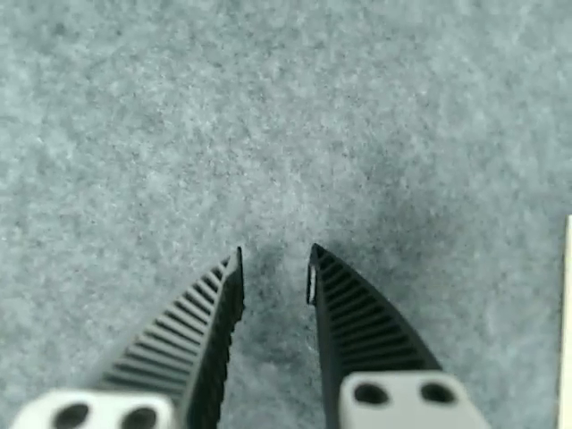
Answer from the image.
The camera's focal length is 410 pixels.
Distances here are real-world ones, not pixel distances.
> Please compute the straight-line distance between pixel (172, 55) and pixel (518, 33).
The 3D distance between pixel (172, 55) and pixel (518, 33) comes to 13.1 centimetres.
> Give the depth of pixel (18, 231) relative to the camera.
Along the camera's viewing axis, pixel (18, 231) is 13.0 centimetres out.
> For my depth test, please say which of pixel (518, 33) and pixel (66, 113) is the farther object.
Comparing pixel (66, 113) and pixel (518, 33), the more distant object is pixel (518, 33).
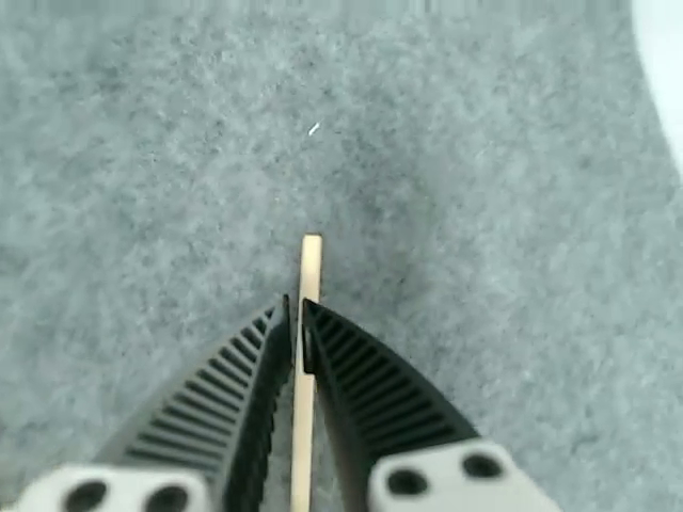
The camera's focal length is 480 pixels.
> Please compute the straight-line distance between pixel (28, 232) and pixel (66, 478).
The 3D distance between pixel (28, 232) and pixel (66, 478) comes to 8.3 centimetres.
> Give the depth of pixel (66, 478) relative to the camera.
Along the camera's viewing axis, pixel (66, 478) is 7.2 centimetres out.
> For my depth test, please say which of pixel (268, 287) and pixel (362, 473) is the farther object.
Comparing pixel (362, 473) and pixel (268, 287), the more distant object is pixel (268, 287).
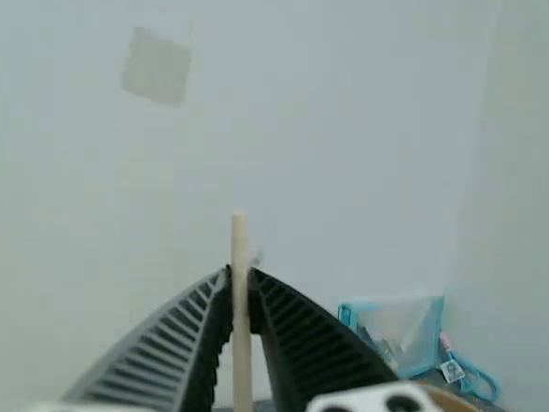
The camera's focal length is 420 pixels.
> Please compute the straight-line distance between pixel (112, 163) and pixel (505, 366).
The 3D distance between pixel (112, 163) and pixel (505, 366) comes to 48.5 centimetres.
> Give the depth of pixel (449, 9) relative to the camera.
Along the camera's viewing axis, pixel (449, 9) is 49.9 centimetres out.
> For my depth test, please say which of pixel (544, 49) and pixel (112, 163) is the farther object.
Comparing pixel (112, 163) and pixel (544, 49), the more distant object is pixel (544, 49).
